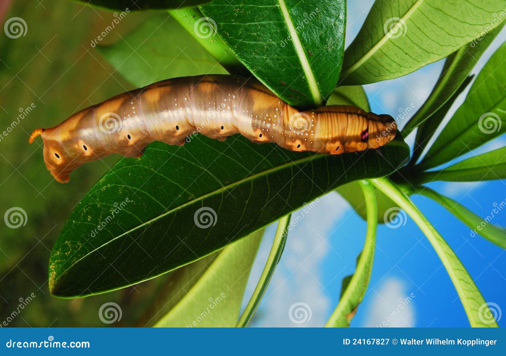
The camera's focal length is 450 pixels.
If I'm looking through this camera, how far away is the green leaf at (181,203)? Use mm. Digits only.

94

Can you estimate how long the green leaf at (181,203) is? Use mm. Digits only.

76

What's the actual width across the green leaf at (181,203)? Use mm. Digits only.

24

